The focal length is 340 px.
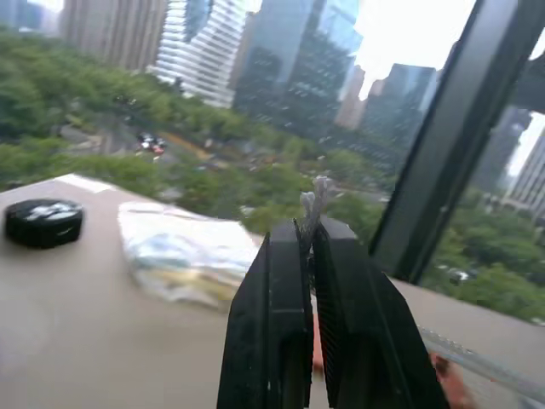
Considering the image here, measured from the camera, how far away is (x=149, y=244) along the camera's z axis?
445mm

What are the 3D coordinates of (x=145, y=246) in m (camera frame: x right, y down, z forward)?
(-0.164, 0.051, 0.436)

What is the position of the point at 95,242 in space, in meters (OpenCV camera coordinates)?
(-0.227, 0.045, 0.433)

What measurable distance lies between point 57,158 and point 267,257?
1081 millimetres

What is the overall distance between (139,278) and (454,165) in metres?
0.882

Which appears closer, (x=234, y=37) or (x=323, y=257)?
(x=323, y=257)

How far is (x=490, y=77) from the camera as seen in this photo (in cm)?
88.1

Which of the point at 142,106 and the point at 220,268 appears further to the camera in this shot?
the point at 142,106

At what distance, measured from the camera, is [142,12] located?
0.904 meters

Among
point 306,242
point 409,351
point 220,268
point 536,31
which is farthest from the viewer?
point 536,31

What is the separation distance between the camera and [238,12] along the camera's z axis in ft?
2.936

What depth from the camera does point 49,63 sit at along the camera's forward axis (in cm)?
90.5

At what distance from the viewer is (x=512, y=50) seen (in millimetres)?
848

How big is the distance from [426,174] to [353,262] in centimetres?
100.3

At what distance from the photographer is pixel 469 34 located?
0.876 meters

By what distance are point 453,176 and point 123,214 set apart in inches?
33.67

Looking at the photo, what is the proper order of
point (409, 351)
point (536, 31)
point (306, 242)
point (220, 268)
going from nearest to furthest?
point (409, 351)
point (306, 242)
point (220, 268)
point (536, 31)

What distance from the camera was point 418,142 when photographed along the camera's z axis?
0.970 m

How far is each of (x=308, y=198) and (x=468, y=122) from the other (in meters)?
0.995

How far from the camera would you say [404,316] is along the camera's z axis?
0.064 metres

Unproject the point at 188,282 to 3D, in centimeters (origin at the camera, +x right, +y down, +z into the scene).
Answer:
(-9.8, 8.9, 40.1)

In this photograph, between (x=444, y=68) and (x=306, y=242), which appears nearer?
(x=306, y=242)

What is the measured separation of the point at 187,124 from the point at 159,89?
12.6cm
